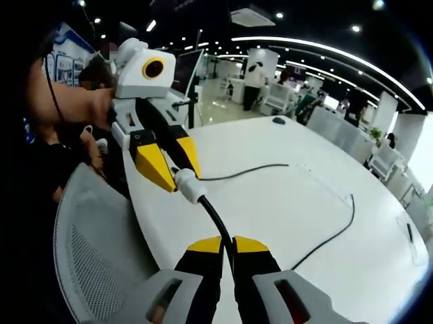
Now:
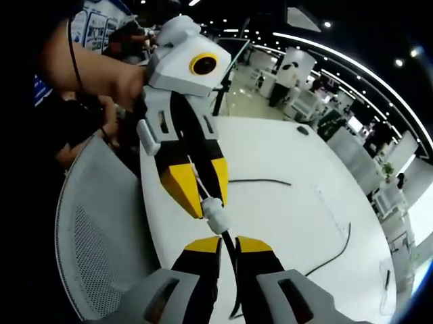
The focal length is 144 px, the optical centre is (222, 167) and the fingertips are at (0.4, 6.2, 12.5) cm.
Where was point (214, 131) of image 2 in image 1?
[177, 120]
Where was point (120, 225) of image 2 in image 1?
[118, 242]
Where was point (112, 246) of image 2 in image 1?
[111, 265]
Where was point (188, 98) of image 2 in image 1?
[150, 100]
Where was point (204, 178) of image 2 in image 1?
[175, 158]
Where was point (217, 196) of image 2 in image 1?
[187, 167]
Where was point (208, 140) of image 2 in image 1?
[172, 125]
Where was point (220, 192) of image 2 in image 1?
[191, 165]
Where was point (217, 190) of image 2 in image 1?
[188, 165]
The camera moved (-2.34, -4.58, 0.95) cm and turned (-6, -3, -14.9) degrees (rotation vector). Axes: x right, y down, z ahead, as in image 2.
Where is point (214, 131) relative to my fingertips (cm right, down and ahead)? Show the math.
In image 1: (177, 120)
Lens distortion: too large to triangulate
Depth by eye ≈ 15.1 cm
Right of the camera = (x - centre x) * depth / focal length = (214 - 222) * 15.1 / 144 = -0.8 cm
Down from the camera = (y - centre y) * depth / focal length = (131 - 167) * 15.1 / 144 = -3.8 cm
From the fingertips = (right, down, depth) - fingertips = (-0.8, -3.8, 15.1) - (0.4, 6.2, 12.5) = (-1.2, -10.0, 2.6) cm
Between the fingers? no
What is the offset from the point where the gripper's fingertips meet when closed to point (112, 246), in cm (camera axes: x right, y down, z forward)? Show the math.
In image 1: (111, 265)
Lens distortion: too large to triangulate
Depth by eye ≈ 16.7 cm
Right of the camera ≈ -19.4 cm
Down from the camera ≈ 14.0 cm
From the fingertips = (right, down, depth) - fingertips = (-19.4, 14.0, 16.7) - (0.4, 6.2, 12.5) = (-19.8, 7.8, 4.2) cm
Between the fingers? no
